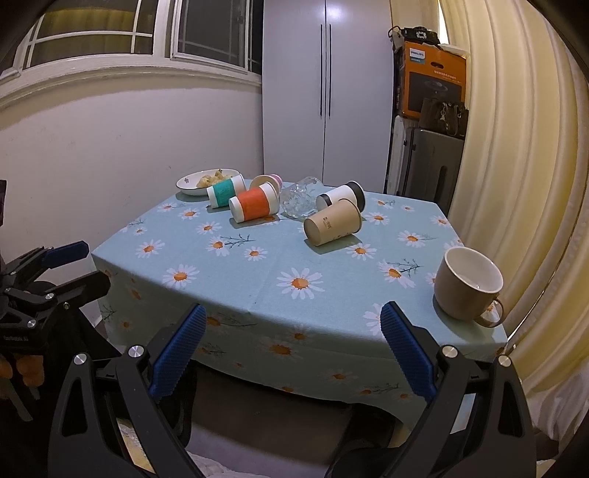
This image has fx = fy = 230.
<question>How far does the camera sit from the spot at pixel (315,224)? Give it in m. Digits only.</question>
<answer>0.367</answer>
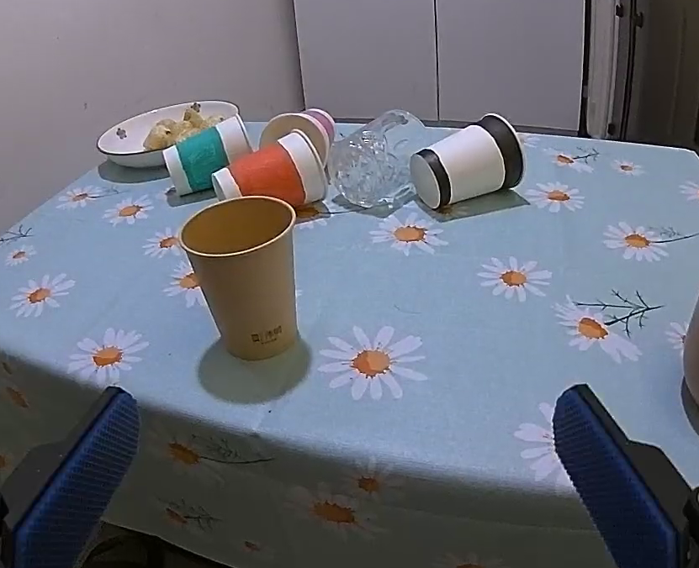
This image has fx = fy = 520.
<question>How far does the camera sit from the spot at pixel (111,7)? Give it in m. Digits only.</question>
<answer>0.903</answer>
